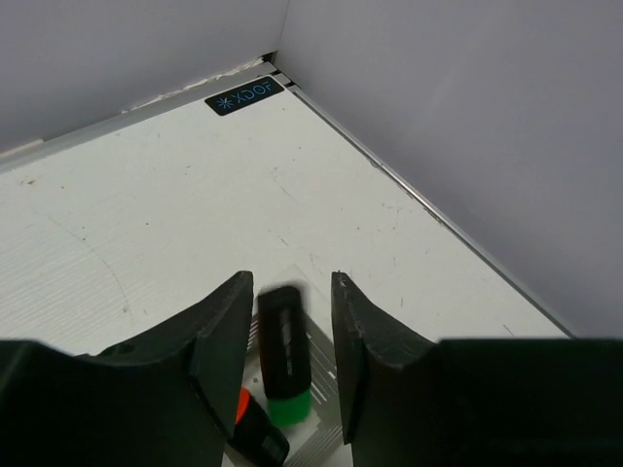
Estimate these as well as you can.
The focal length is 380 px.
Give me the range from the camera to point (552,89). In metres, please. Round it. That's 0.36 m.
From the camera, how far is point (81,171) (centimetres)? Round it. Approximately 37 cm.
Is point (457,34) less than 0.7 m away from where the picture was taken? Yes
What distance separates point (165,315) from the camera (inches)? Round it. I'd estimate 12 in.
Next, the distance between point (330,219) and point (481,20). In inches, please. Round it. It comes to 10 in.
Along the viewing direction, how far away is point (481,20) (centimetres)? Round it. It's 37 cm away.
